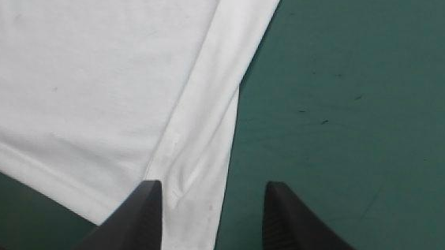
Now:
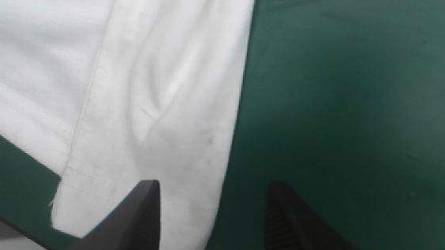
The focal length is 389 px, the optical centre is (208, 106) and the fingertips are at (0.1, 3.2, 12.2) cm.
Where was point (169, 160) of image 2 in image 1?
[188, 219]
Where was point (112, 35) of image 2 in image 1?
[159, 153]
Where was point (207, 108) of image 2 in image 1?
[209, 189]
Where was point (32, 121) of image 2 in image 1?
[100, 205]
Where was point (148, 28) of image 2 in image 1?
[180, 150]
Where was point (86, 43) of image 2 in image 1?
[140, 159]
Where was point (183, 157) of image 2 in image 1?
[195, 217]
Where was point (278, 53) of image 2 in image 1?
[244, 163]
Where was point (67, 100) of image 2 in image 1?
[124, 191]
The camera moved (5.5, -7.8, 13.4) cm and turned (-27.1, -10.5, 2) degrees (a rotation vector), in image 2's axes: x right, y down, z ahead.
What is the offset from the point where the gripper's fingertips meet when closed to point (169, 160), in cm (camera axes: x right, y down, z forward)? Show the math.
In image 1: (188, 219)
Lens distortion: small
With the camera's turn undone = (188, 219) rotated by (27.1, 10.5, -2) degrees = (261, 30)
Shift in y = 30 - 160 = -130 px
Pixels from centre = 30 - 106 = -76 px
Depth = (focal length * move down - pixels from centre * move ahead) / shift = (389 * (-7.8) - (-76) * 13.4) / (-130) = (-3034.2 - (-1018.4)) / (-130) = -2015.8 / (-130) = 15.5 cm
Right of the camera = (x - centre x) * depth / focal length = (169 - 208) * 15.5 / 389 = -1.6 cm
Down from the camera = (y - centre y) * depth / focal length = (160 - 106) * 15.5 / 389 = 2.2 cm
From the fingertips = (right, down, depth) - fingertips = (-1.6, 2.2, 15.5) - (0.1, 3.2, 12.2) = (-1.7, -1.0, 3.3) cm
If I closed now, would that point be between the fingertips? no
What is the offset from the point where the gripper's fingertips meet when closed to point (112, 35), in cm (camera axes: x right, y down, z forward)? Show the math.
In image 1: (159, 153)
Lens distortion: small
With the camera's turn undone = (159, 153) rotated by (27.1, 10.5, -2) degrees = (230, -37)
Shift in x = 230 - 112 = 118 px
Pixels from centre = 230 - 208 = 22 px
Depth = (focal length * move right - pixels from centre * move ahead) / shift = (389 * 5.5 - 22 * 13.4) / 118 = (2139.5 - 294.8) / 118 = 1844.7 / 118 = 15.6 cm
Right of the camera = (x - centre x) * depth / focal length = (112 - 208) * 15.6 / 389 = -3.8 cm
Down from the camera = (y - centre y) * depth / focal length = (35 - 106) * 15.6 / 389 = -2.8 cm
From the fingertips = (right, down, depth) - fingertips = (-3.8, -2.8, 15.6) - (0.1, 3.2, 12.2) = (-3.9, -6.0, 3.4) cm
If I closed now, would that point be between the fingertips? no
